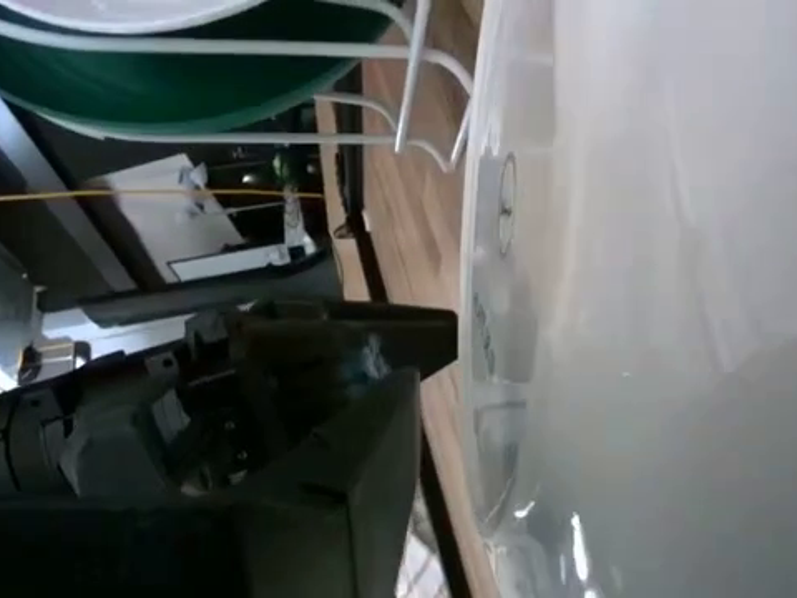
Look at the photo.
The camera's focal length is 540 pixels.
**If I'm the end effector, what's the offset to the dark green plate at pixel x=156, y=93 from my fingertips?**
15 cm to the left, 6 cm up, 17 cm forward

